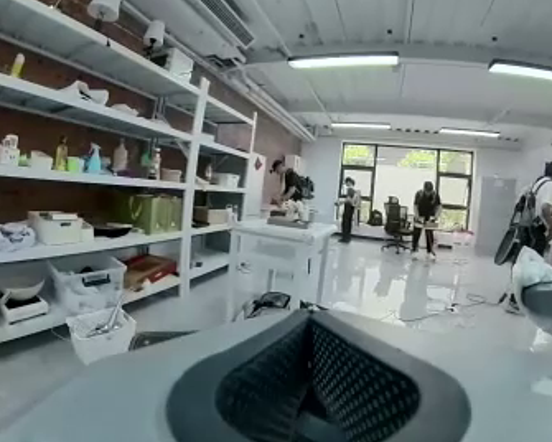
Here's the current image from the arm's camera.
### Compute the depth of the surface at (277, 236) in camera coordinates.
1.59 metres

### what is distance of the surface at (251, 4) to the camera
1.93 metres

### what is distance of the surface at (313, 134) to the camera
5.77 metres

